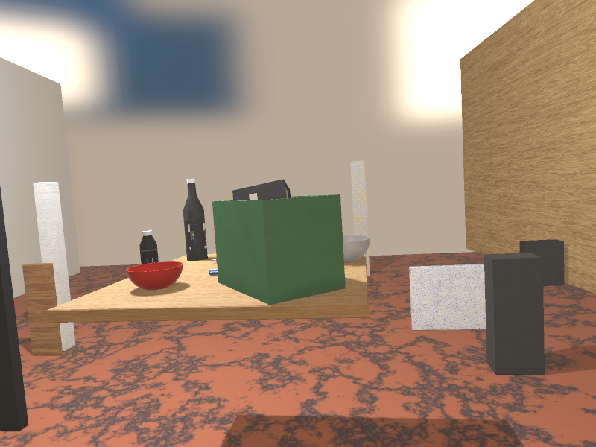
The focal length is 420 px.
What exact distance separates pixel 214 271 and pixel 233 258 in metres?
0.231

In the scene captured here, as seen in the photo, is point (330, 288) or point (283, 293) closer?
point (283, 293)

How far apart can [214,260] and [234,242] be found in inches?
18.33

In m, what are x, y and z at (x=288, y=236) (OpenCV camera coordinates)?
(-0.020, 0.028, 0.907)

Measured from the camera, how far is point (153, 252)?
130.4 cm

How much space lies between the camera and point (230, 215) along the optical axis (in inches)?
40.42

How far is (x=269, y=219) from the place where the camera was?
0.881 meters

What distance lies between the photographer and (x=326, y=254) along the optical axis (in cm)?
96.0

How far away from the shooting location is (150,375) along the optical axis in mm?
2267

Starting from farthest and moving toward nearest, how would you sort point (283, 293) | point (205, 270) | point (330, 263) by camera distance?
point (205, 270), point (330, 263), point (283, 293)

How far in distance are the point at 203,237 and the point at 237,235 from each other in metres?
0.601

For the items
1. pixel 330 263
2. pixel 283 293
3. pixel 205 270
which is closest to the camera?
pixel 283 293

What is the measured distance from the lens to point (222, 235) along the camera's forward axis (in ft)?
3.566

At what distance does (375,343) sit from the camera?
8.238ft

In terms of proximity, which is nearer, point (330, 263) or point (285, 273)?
point (285, 273)

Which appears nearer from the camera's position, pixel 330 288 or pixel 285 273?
pixel 285 273

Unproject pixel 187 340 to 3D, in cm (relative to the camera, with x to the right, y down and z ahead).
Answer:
(-72.5, 76.5, 278.1)

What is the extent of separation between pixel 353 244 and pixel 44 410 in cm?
168.9

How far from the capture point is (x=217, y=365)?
2339 mm

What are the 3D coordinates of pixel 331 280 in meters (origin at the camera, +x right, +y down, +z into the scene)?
(0.078, 0.130, 0.970)

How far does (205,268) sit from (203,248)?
7.88 inches

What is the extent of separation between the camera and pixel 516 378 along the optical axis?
1970 millimetres

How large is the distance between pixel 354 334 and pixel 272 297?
1932 mm
